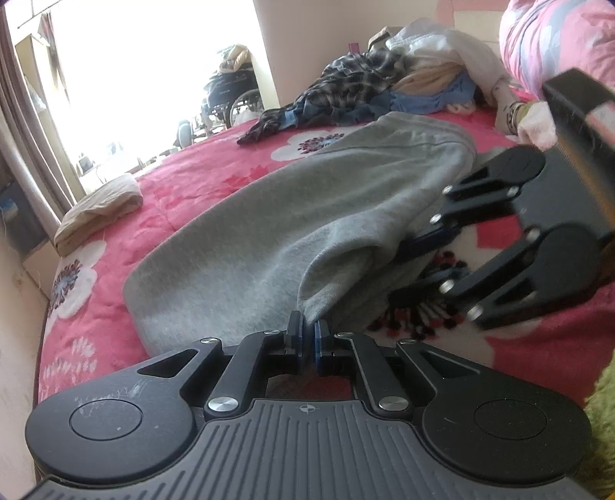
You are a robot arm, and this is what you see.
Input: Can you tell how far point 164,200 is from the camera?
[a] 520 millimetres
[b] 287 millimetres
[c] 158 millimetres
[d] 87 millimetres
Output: a
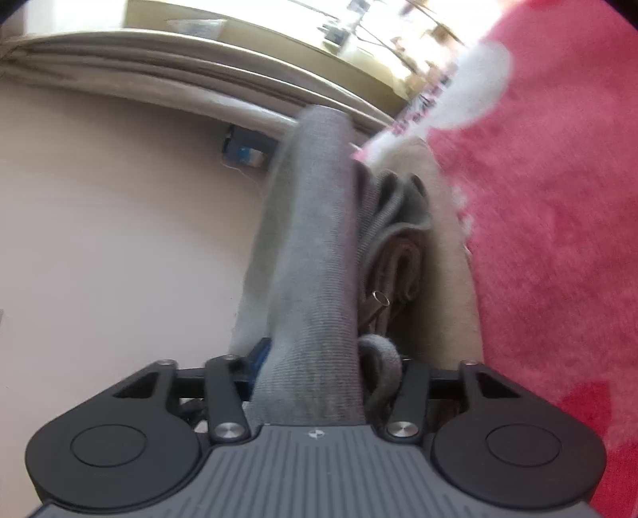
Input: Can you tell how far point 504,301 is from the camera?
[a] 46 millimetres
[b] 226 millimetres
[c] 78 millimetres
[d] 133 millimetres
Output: d
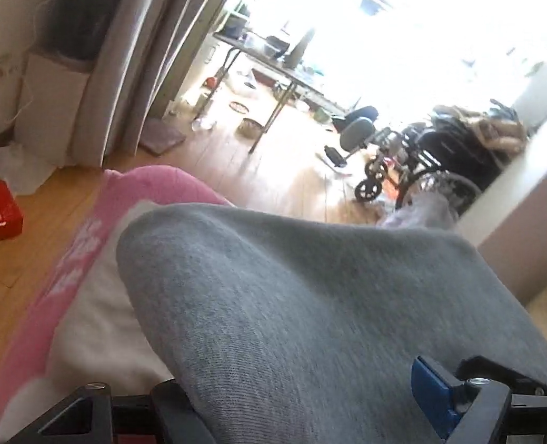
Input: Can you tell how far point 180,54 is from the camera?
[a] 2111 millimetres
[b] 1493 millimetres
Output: b
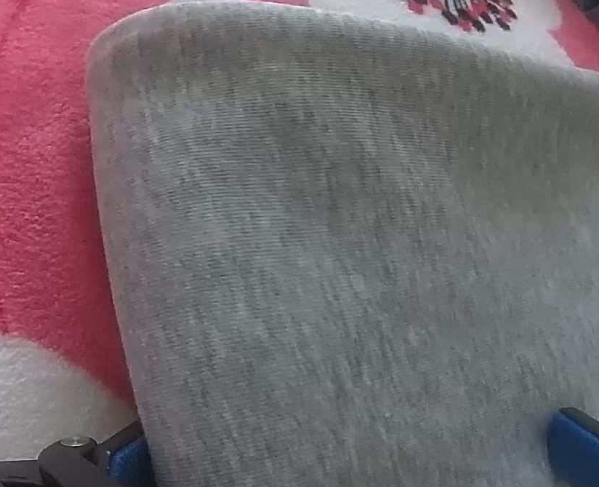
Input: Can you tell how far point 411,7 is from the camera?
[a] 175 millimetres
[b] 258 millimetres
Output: b
